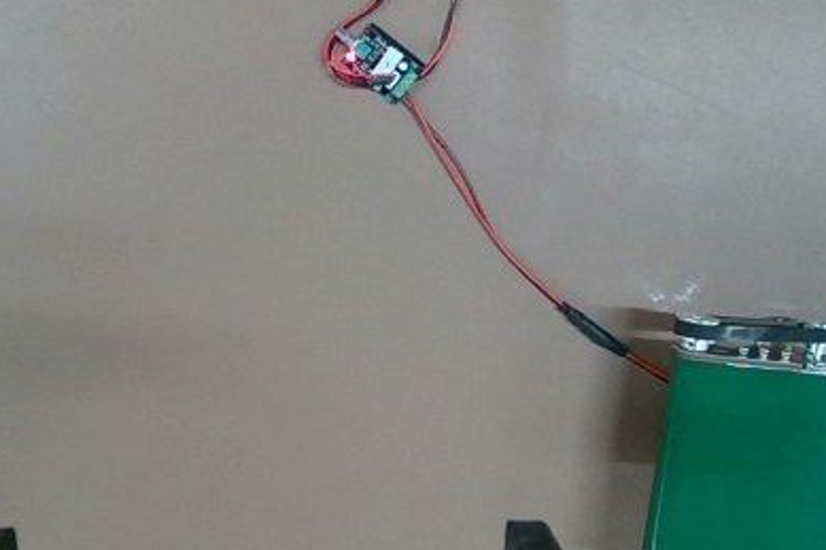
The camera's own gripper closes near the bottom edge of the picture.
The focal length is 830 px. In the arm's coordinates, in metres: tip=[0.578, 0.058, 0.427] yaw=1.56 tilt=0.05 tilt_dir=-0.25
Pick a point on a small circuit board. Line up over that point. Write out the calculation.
Small circuit board: pixel (376, 54)
Going straight down, the gripper lands at: (311, 237)
Gap right in the picture ≈ 0.048 m
Gap up in the picture ≈ 0.130 m
Picture right, in the arm's axes = (cos(yaw), sin(yaw)) = (cos(1.56), sin(1.56)) = (0.011, 1.000)
Picture up, in the arm's axes = (-sin(yaw), cos(yaw)) = (-1.000, 0.011)
Move = gap right × picture right + gap up × picture up = 0.048 × (0.011, 1.000) + 0.130 × (-1.000, 0.011) = (-0.129, 0.049) m
Target = tip + move = (0.578, 0.058) + (-0.129, 0.049) = (0.449, 0.107) m
Length of the move = √((-0.129)² + 0.049²) = 0.138 m
Lined up to begin with (within 0.02 m)? 0.138 ≥ 0.02, so no
